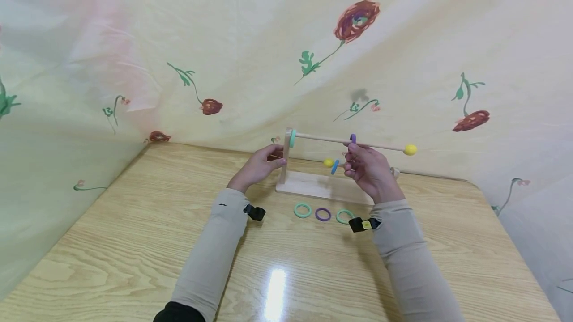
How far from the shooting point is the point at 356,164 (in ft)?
1.50

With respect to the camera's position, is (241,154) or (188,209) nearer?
(188,209)

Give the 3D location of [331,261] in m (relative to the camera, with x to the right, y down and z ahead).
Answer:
(0.110, 0.235, 0.448)

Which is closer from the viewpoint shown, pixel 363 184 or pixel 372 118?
pixel 363 184

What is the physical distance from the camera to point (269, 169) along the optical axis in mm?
455

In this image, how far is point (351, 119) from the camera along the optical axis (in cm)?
52.7

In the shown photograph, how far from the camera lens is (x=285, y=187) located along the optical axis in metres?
0.56

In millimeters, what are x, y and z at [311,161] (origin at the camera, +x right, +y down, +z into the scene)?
(97, 1, 642)

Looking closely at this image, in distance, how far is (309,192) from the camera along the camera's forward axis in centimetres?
55.8

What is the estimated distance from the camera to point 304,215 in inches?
20.34

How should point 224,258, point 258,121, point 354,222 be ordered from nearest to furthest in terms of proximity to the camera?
1. point 224,258
2. point 354,222
3. point 258,121

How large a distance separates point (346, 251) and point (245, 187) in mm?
270

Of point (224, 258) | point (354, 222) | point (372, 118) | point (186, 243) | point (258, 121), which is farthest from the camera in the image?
point (258, 121)

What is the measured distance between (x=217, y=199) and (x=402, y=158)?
51.2 centimetres

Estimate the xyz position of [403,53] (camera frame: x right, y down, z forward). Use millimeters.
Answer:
(227, -218, 387)

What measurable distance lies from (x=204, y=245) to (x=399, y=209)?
342mm

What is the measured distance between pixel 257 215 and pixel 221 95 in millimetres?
327

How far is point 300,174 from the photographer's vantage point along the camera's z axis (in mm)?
606

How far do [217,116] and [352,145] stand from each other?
36.1 centimetres

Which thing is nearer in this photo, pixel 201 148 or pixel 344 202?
pixel 344 202

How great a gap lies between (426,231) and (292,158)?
0.39 m

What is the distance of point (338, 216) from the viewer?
0.52m

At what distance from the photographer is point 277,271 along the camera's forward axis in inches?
16.87
